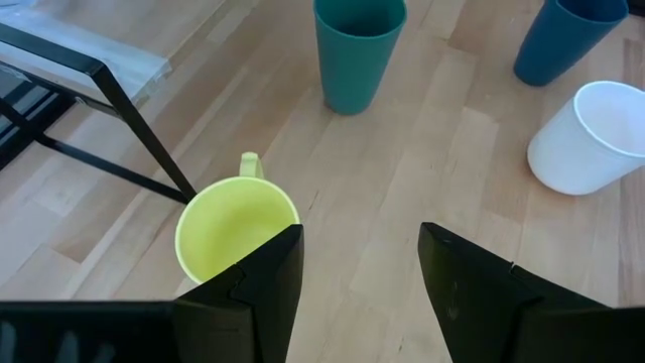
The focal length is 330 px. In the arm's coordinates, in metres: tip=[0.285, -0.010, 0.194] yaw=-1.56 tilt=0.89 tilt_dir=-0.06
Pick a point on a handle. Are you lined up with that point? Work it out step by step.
Handle: at (252, 170)
Going straight down, the gripper lands at: (318, 325)
Error right in the picture ~ -0.060 m
Error up in the picture ~ 0.106 m
Picture right, in the arm's axes = (cos(yaw), sin(yaw)) = (cos(-1.56), sin(-1.56)) = (0.011, -1.000)
Picture up, in the arm's axes = (-sin(yaw), cos(yaw)) = (1.000, 0.011)
Move = error right * picture right + error up * picture up = -0.060 * (0.011, -1.000) + 0.106 * (1.000, 0.011) = (0.105, 0.061) m
New position = tip + move = (0.285, -0.010) + (0.105, 0.061) = (0.390, 0.051) m
Length of the move = sqrt(0.105**2 + 0.061**2) = 0.121 m
Lined up (within 0.02 m)? 0.121 >= 0.02, so no
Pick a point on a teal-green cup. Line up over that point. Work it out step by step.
Teal-green cup: at (359, 24)
Going straight down, the gripper lands at: (318, 325)
Error right in the picture ~ 0.034 m
Error up in the picture ~ 0.287 m
Picture right, in the arm's axes = (cos(yaw), sin(yaw)) = (cos(-1.56), sin(-1.56)) = (0.011, -1.000)
Picture up, in the arm's axes = (-sin(yaw), cos(yaw)) = (1.000, 0.011)
Move = error right * picture right + error up * picture up = 0.034 * (0.011, -1.000) + 0.287 * (1.000, 0.011) = (0.287, -0.031) m
New position = tip + move = (0.285, -0.010) + (0.287, -0.031) = (0.572, -0.041) m
Length of the move = sqrt(0.287**2 + (-0.031)**2) = 0.289 m
Lined up already (within 0.02 m)? 0.289 >= 0.02, so no
